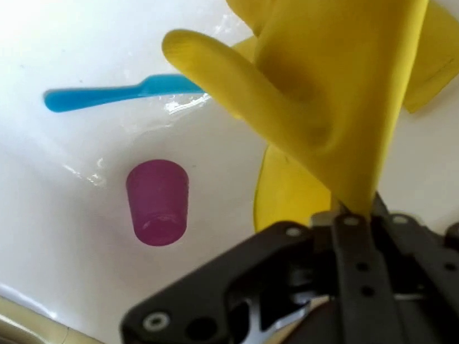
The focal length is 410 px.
Hey, how wide's the purple cup at <156, 182>?
0.065 meters
I'm curious how long the purple cup at <156, 182> is.
0.103 meters
What distance is the purple cup at <156, 182> from the camera at?
0.472 meters
